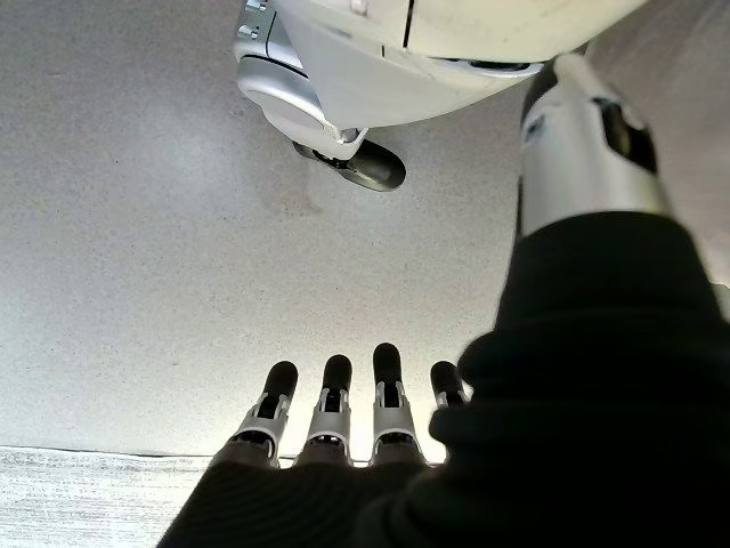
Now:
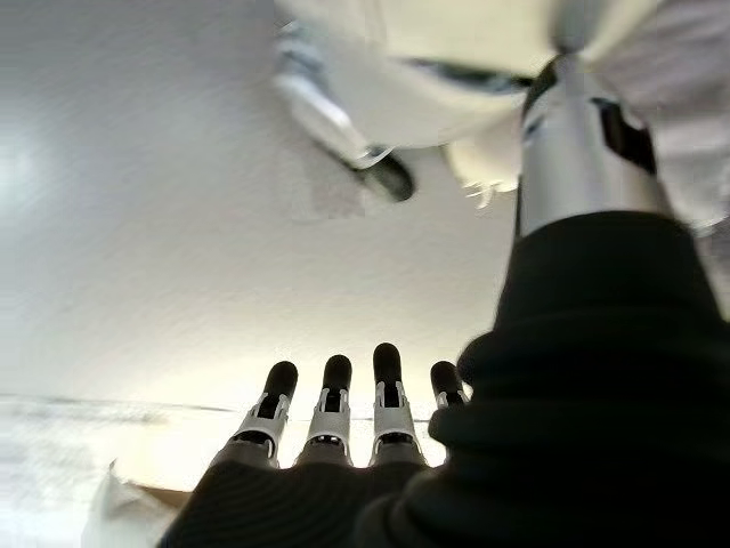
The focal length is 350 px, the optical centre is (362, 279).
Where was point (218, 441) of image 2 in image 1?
hidden
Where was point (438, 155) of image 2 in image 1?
hidden
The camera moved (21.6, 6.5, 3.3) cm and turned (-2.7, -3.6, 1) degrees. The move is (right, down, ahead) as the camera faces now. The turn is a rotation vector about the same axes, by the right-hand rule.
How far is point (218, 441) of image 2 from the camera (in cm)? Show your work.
In image 1: hidden, so can't triangulate
Depth by eye ≈ 64.0 cm
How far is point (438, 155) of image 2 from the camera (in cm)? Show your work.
In image 1: hidden, so can't triangulate
Depth by eye ≈ 46.8 cm
